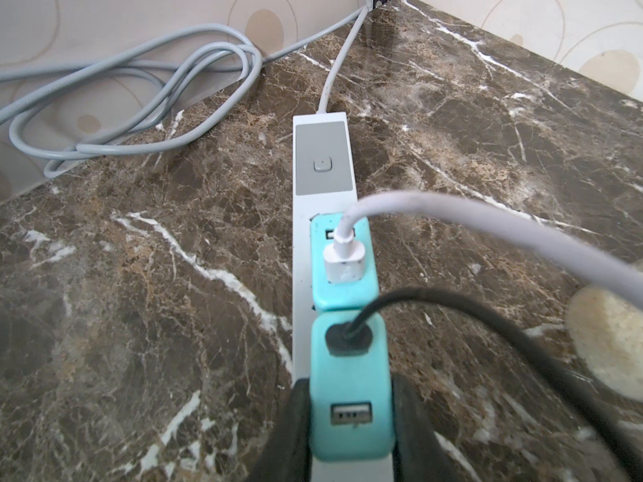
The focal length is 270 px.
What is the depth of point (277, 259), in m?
0.191
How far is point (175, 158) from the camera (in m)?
0.237
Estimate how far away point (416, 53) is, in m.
0.314
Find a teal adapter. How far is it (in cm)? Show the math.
Location: (351, 404)
Endpoints: (309, 386), (391, 384)
Span in pixels = sqrt((391 - 309)^2 + (386 - 384)^2) = 82 px
True span: about 2.5 cm
Distance = focal length * true span / span in pixels = 270 * 2.5 / 82 = 8.2 cm
